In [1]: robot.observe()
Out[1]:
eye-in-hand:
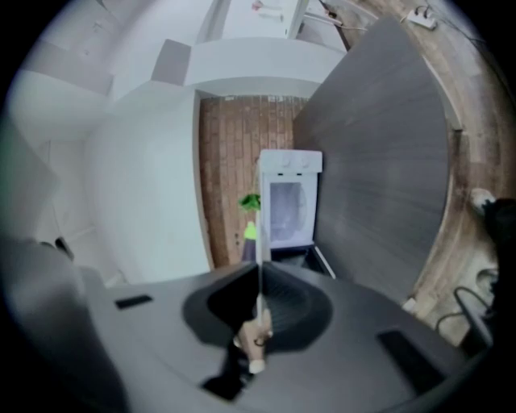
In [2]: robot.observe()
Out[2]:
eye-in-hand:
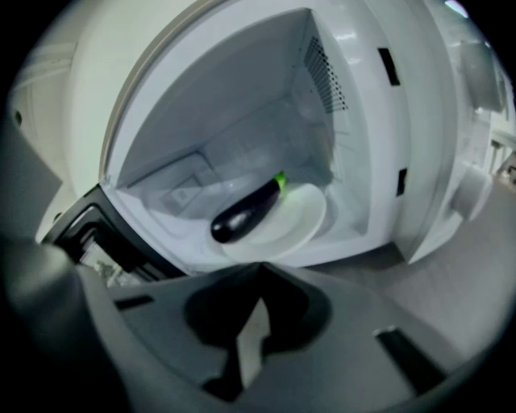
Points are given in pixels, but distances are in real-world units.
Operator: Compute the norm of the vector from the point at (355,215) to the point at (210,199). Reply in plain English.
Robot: Approximately 32.3 centimeters.
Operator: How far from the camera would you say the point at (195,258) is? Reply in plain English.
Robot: Around 19.2 centimeters.
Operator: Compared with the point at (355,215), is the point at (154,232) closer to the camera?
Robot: No.
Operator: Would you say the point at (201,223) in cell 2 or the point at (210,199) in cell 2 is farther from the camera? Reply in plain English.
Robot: the point at (210,199) in cell 2
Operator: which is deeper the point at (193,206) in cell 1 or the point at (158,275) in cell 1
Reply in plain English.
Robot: The point at (158,275) in cell 1.
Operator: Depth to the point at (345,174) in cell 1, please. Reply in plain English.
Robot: The camera is 32.9 centimeters from the point at (345,174) in cell 1.
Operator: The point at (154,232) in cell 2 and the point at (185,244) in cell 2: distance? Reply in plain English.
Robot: Just about 6.0 centimeters.
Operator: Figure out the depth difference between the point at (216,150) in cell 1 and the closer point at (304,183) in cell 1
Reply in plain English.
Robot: Looks like 28.3 centimeters.
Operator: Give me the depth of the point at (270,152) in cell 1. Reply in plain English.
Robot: Approximately 41.1 centimeters.
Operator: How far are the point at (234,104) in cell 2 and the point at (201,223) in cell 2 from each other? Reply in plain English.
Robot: My estimate is 26.0 centimeters.
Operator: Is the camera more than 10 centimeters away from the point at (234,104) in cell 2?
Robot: Yes.
